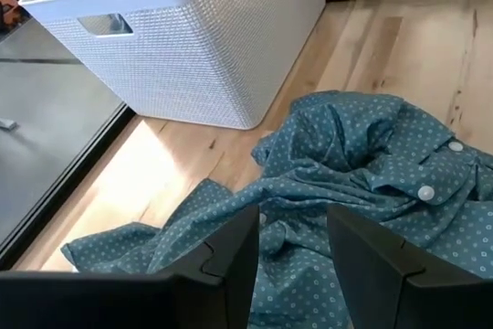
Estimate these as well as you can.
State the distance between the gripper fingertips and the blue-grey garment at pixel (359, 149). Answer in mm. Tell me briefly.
That's about 190 mm.
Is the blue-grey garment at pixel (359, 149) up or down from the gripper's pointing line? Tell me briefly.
The gripper should go down.
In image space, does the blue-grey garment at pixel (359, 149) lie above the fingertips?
Yes.
